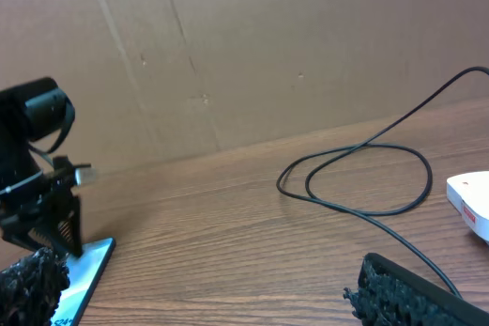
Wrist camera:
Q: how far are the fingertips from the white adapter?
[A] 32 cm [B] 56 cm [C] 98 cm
A
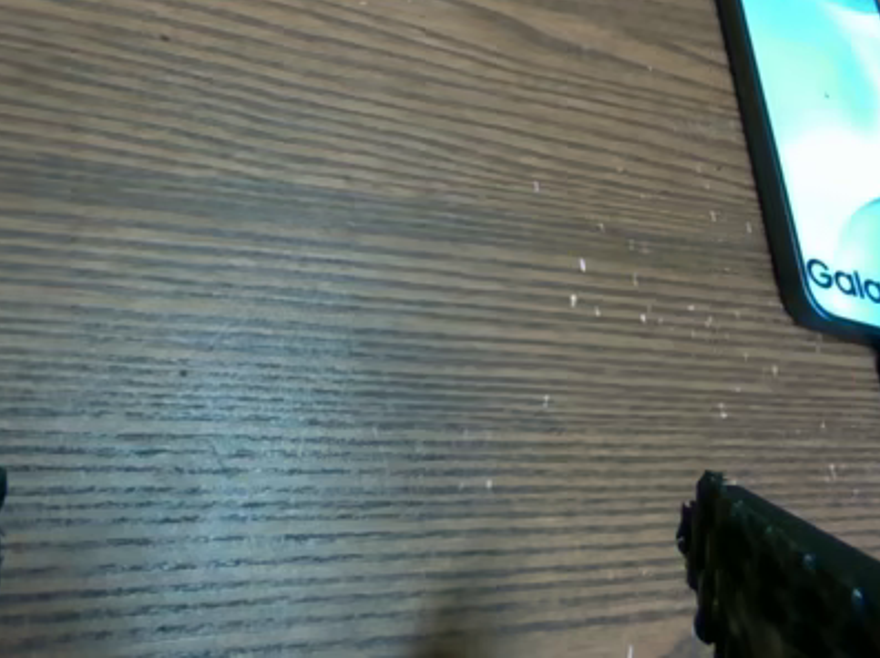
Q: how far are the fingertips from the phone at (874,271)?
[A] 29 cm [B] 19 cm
B
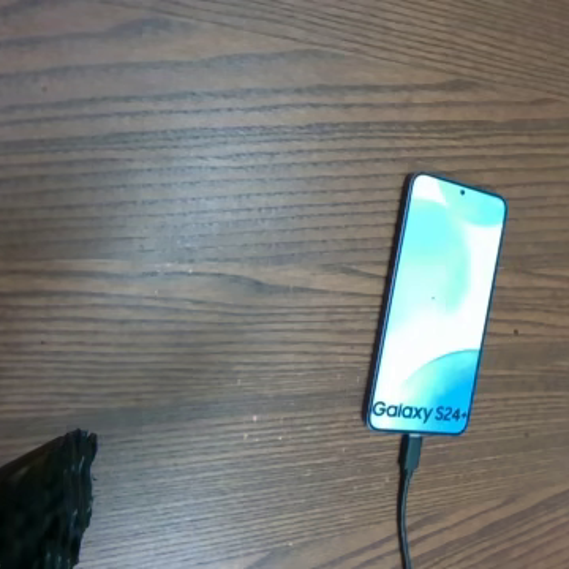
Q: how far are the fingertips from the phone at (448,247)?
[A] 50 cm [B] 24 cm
B
